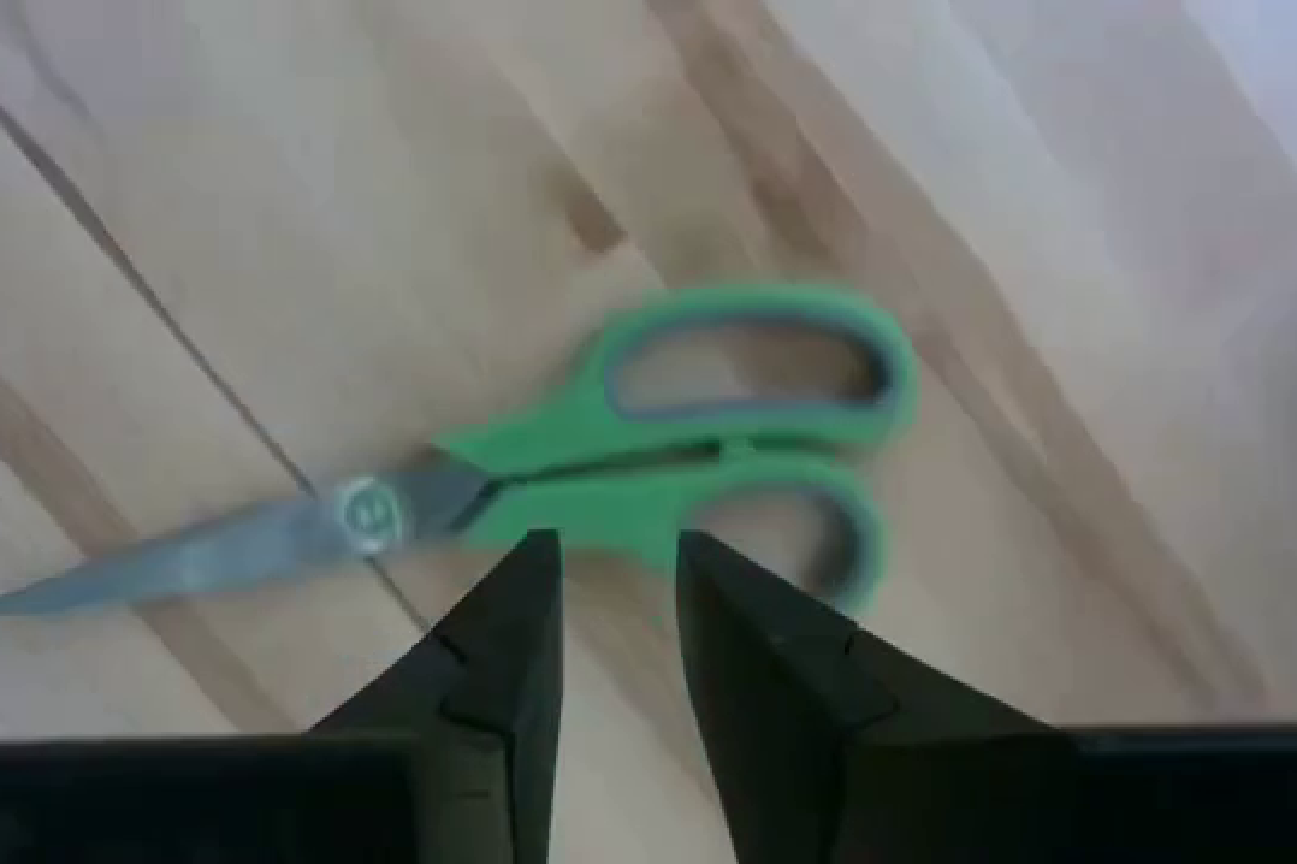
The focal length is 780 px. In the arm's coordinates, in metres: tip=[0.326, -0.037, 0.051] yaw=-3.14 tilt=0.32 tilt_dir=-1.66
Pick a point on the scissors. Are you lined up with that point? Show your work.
Scissors: at (569, 470)
Spot straight below the gripper: (602, 502)
Offset right in the image ≈ -0.008 m
Offset up in the image ≈ 0.006 m
Image right, in the arm's axes = (cos(yaw), sin(yaw)) = (cos(-3.14), sin(-3.14)) = (-1.000, -0.002)
Image up, in the arm's axes = (-sin(yaw), cos(yaw)) = (0.002, -1.000)
Move = offset right * image right + offset up * image up = -0.008 * (-1.000, -0.002) + 0.006 * (0.002, -1.000) = (0.008, -0.006) m
Goal = tip + move = (0.326, -0.037) + (0.008, -0.006) = (0.334, -0.043) m
Distance to move = sqrt(0.008^2 + (-0.006)^2) = 0.010 m
Lined up (within 0.02 m)? 0.010 < 0.02, so yes
